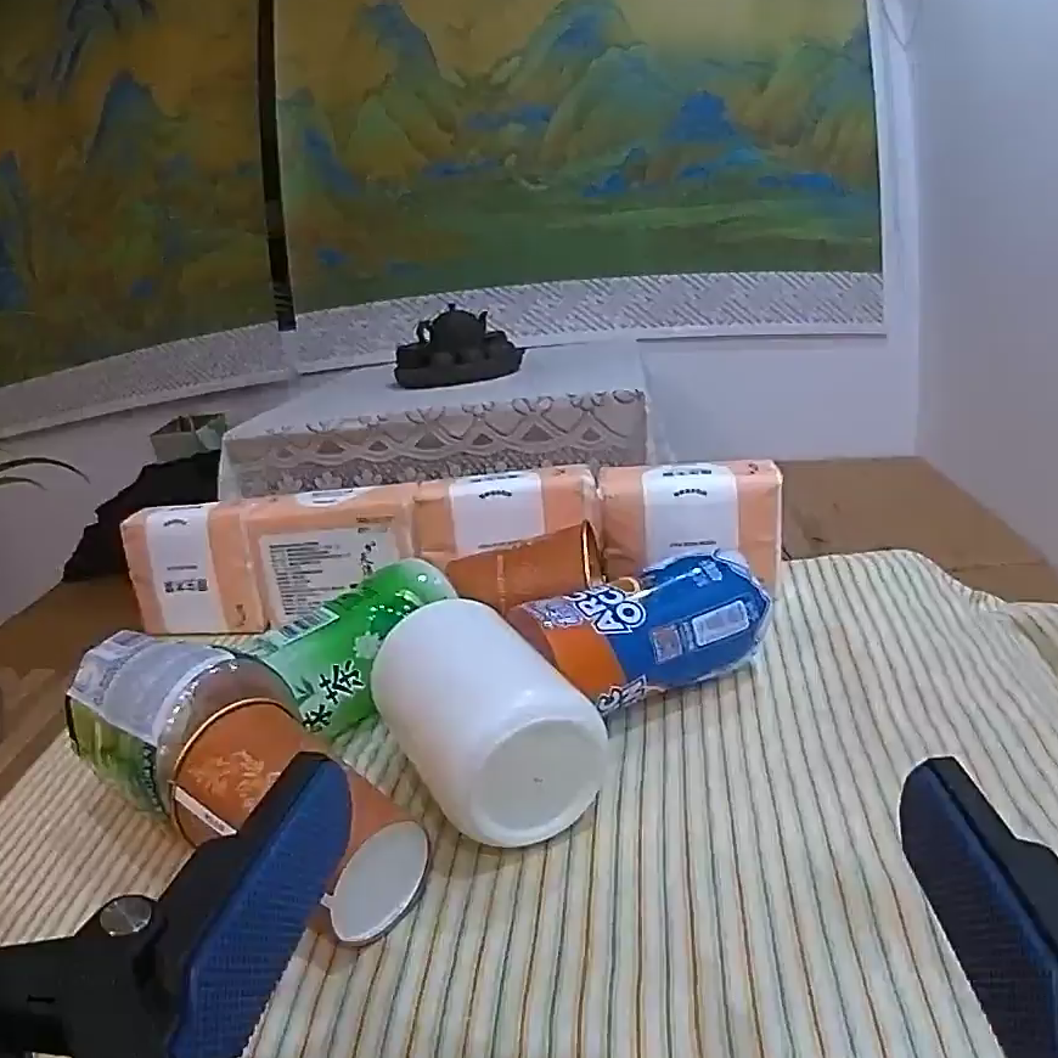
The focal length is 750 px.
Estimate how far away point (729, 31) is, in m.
1.451
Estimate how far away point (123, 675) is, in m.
0.265
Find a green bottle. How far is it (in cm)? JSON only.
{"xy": [325, 657], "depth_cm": 33.9}
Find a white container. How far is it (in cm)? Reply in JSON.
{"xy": [507, 744], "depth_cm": 25.7}
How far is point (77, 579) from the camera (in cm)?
146.9
